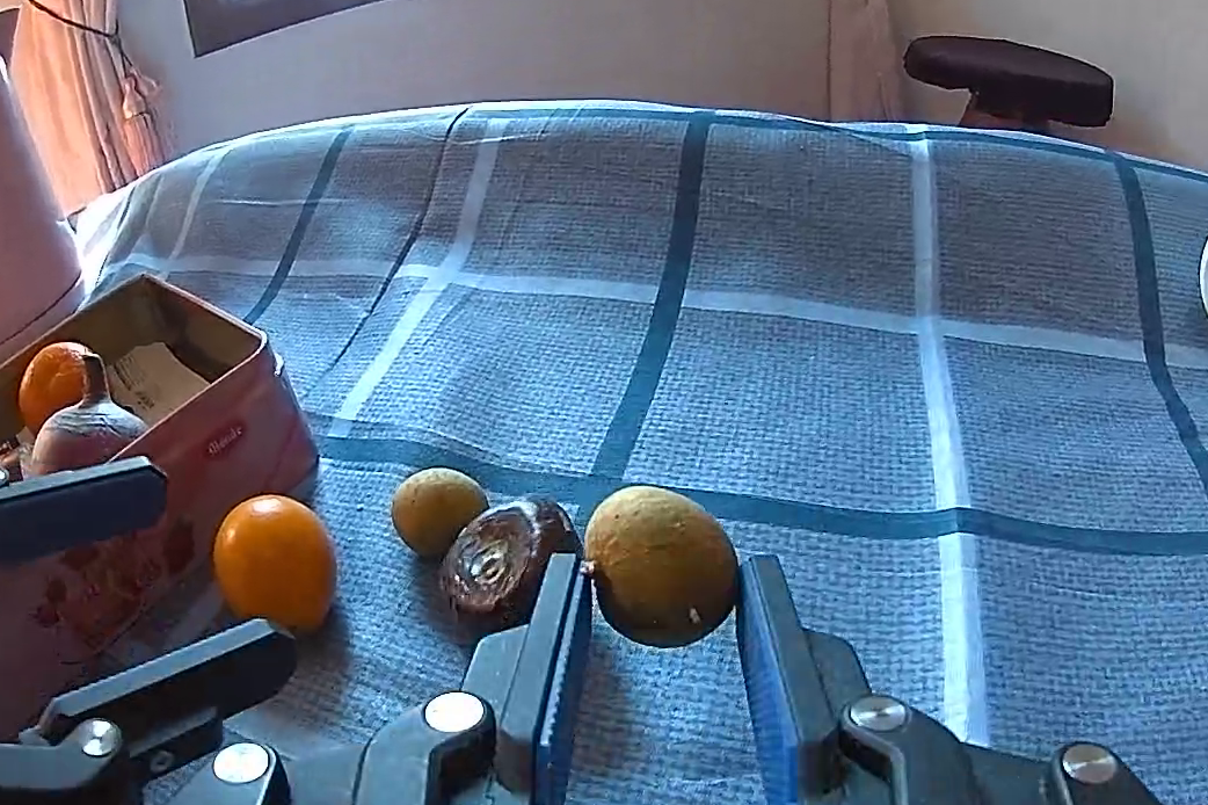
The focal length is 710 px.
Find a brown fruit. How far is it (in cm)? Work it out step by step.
Location: (490, 574)
Edge pixels: (463, 617), (549, 500)
Span in pixels = √((549 − 463)² + (617 − 500)²) = 145 px
Actual span ≈ 3.5 cm
Depth = focal length × actual span / span in pixels = 710 × 3.5 / 145 = 17.1 cm
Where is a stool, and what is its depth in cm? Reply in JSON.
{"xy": [1019, 87], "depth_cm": 152.0}
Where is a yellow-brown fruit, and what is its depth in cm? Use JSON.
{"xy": [433, 501], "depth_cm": 18.6}
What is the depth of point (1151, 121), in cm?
169.3
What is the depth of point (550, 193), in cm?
32.0
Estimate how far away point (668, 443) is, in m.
0.226
